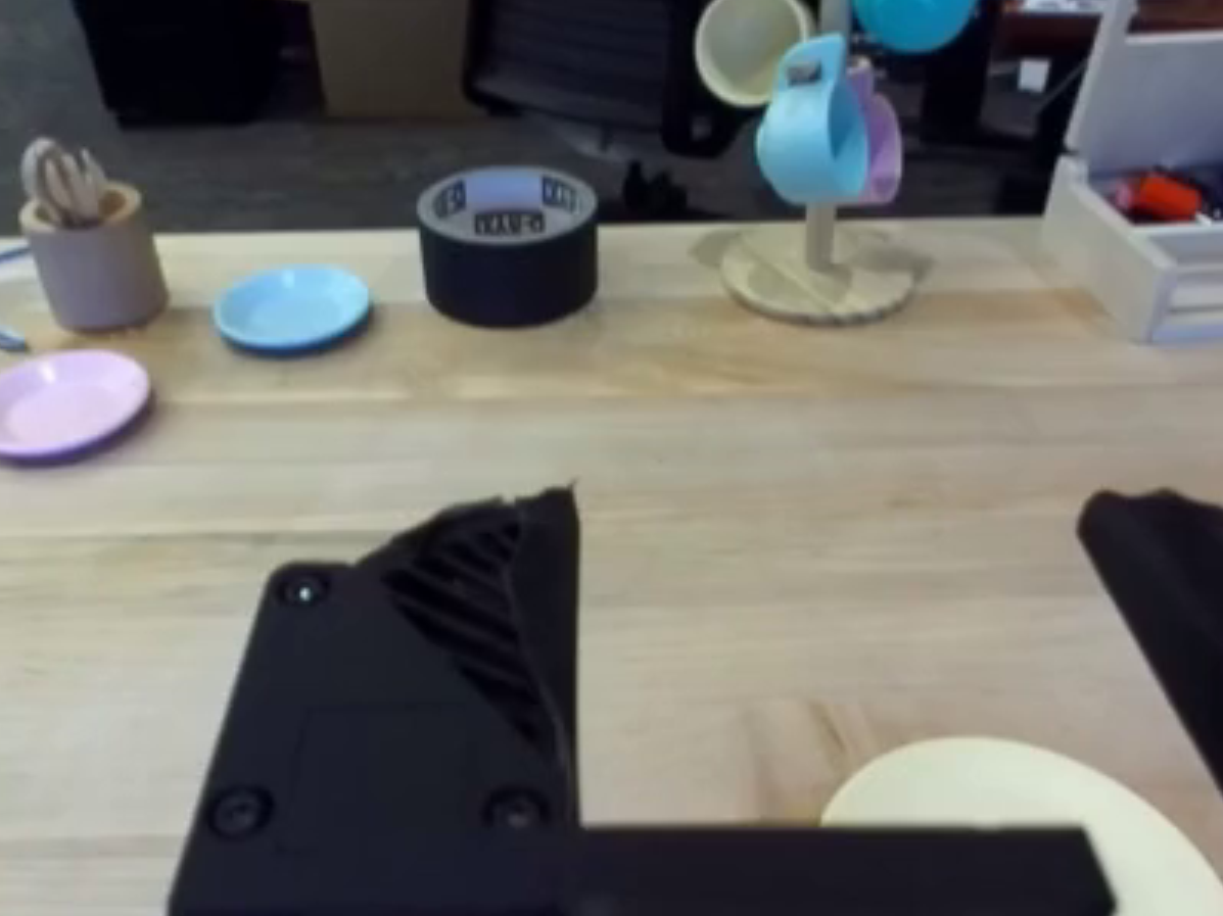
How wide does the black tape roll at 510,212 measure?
I'd put it at 9 cm.
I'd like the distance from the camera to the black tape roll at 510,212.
Close to 59 cm.
